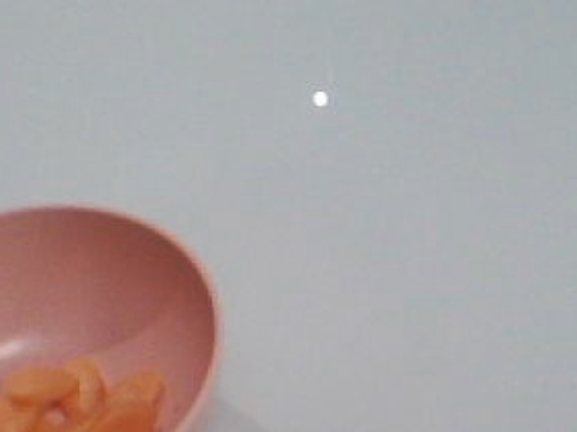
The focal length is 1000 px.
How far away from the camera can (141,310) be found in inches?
14.23

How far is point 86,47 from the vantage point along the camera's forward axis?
0.54 metres

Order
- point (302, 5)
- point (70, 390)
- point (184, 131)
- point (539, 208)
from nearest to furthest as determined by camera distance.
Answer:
1. point (70, 390)
2. point (539, 208)
3. point (184, 131)
4. point (302, 5)

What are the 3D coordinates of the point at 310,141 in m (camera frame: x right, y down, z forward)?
(0.010, -0.034, 0.465)

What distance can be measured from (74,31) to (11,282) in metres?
0.23

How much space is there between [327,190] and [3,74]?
0.20 metres

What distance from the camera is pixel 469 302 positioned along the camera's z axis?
38.7cm

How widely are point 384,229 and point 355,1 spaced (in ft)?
0.58

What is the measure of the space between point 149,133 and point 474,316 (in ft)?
0.60

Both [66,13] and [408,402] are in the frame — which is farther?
[66,13]

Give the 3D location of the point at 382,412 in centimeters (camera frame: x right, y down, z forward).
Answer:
(3.2, 6.9, 35.1)

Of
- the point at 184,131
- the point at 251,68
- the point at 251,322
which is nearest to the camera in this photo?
the point at 251,322

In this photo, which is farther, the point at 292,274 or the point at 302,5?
the point at 302,5

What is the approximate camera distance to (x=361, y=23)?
1.747ft

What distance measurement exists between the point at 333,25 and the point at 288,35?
24 mm

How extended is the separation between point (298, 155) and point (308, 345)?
11.2 cm

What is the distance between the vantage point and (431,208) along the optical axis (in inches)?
16.78

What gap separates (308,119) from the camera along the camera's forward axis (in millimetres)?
477

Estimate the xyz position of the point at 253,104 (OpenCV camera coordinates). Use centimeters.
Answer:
(-1.7, -5.4, 48.9)

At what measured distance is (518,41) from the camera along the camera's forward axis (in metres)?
0.51

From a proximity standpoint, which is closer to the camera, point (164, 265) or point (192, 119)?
point (164, 265)

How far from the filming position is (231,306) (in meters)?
0.39

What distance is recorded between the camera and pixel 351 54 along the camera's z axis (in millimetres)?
513
